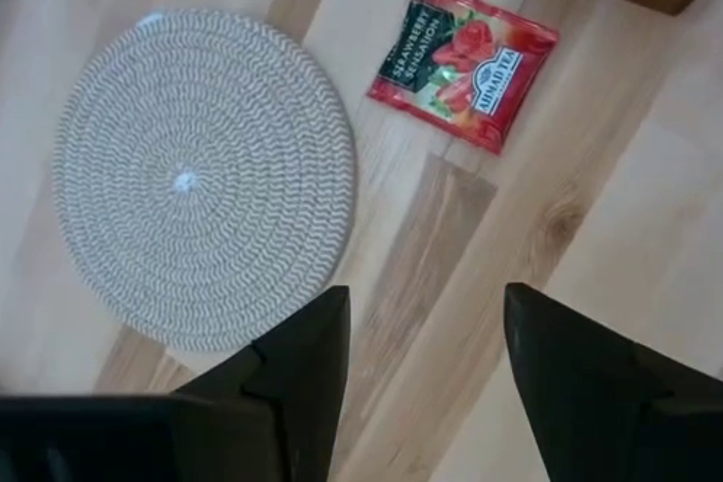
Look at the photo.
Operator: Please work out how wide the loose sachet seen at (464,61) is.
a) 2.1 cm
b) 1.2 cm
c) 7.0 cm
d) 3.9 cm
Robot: c)
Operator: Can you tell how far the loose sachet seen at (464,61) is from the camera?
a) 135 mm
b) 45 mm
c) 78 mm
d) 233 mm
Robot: d)
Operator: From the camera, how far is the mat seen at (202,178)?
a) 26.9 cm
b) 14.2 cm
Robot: a)
